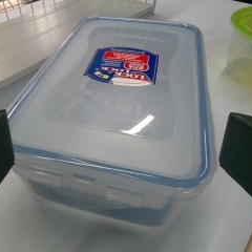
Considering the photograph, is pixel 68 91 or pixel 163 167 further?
pixel 68 91

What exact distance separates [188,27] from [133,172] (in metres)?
0.179

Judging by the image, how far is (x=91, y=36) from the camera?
0.212 meters

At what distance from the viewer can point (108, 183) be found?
114mm

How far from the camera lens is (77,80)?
6.41 inches

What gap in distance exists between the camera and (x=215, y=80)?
0.960 feet

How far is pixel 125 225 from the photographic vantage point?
160 mm

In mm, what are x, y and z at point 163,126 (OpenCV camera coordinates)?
(21, 0, 133)

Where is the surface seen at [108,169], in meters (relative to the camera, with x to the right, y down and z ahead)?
(-0.009, 0.021, 0.112)

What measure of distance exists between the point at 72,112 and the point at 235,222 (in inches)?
5.40

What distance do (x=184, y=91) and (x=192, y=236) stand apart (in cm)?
9.8

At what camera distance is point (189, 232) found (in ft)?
0.527

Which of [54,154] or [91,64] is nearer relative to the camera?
[54,154]

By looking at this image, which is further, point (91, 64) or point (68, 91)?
point (91, 64)

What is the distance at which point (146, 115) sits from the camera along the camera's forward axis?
138 mm

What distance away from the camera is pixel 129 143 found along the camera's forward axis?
0.124 metres

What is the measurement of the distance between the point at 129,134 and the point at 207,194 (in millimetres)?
94

